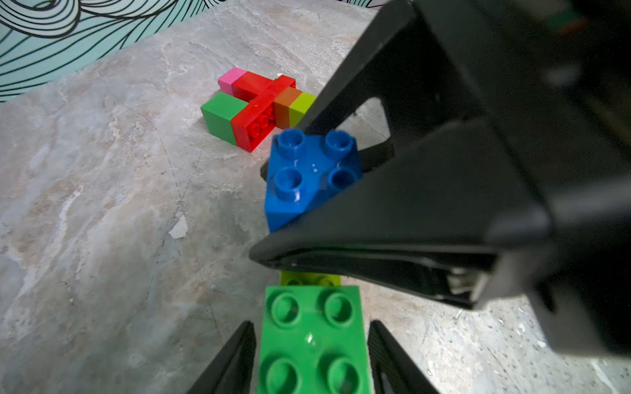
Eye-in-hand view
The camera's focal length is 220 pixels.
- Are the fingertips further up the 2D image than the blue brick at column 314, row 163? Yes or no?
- No
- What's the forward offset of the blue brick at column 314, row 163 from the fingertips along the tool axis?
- ~0.4 inches
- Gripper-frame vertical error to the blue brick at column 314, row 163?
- Up 2.6 inches
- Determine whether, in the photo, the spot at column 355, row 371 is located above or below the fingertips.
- Below
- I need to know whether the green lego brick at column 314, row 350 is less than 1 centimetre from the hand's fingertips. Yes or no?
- No
